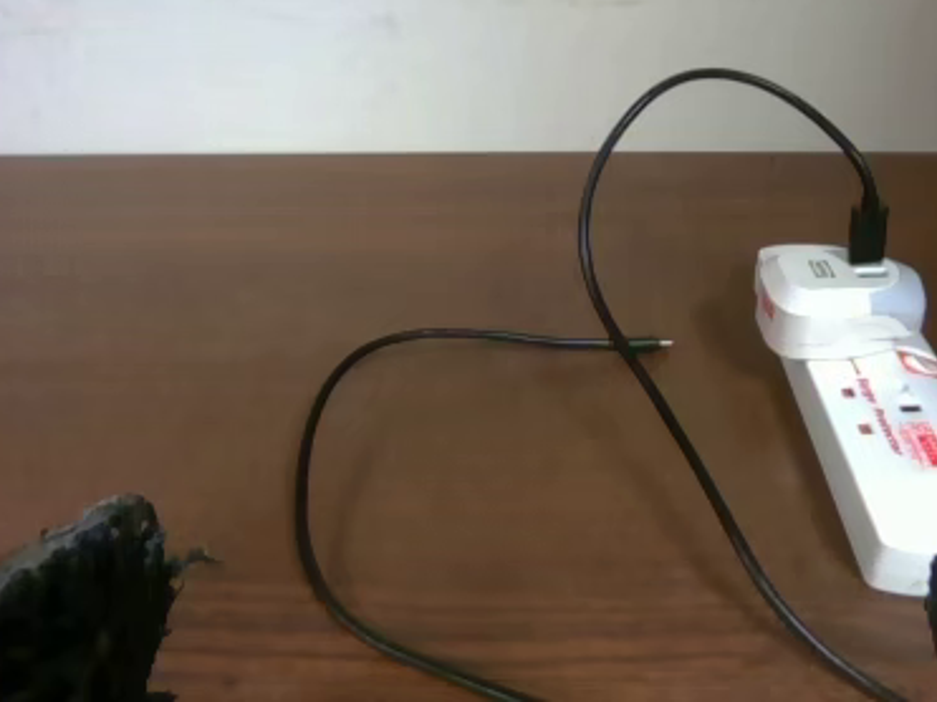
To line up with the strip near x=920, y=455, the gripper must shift right.
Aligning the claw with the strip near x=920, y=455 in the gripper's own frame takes 14 cm to the right and 13 cm down.
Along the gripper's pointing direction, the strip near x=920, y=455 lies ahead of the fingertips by 18 cm.
